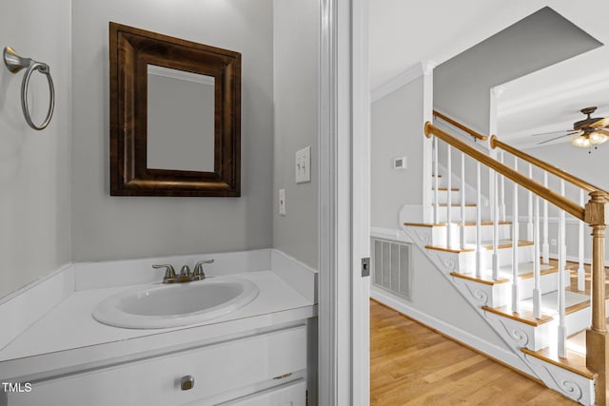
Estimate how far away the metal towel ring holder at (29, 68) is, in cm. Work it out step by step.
Endpoints: (10, 47), (41, 130)
Physical span ≈ 23.1 cm
Apparent span = √((41 - 10)² + (130 - 47)²) = 89 px
Focal length ≈ 270 px
Depth = focal length × physical span / apparent span = 270 × 23.1 / 89 = 70.1 cm
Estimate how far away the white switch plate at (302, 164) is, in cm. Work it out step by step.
Endpoints: (302, 148), (302, 183)
Physical span ≈ 12.7 cm
Apparent span = 183 - 148 = 35 px
Depth = focal length × physical span / apparent span = 270 × 12.7 / 35 = 98.0 cm
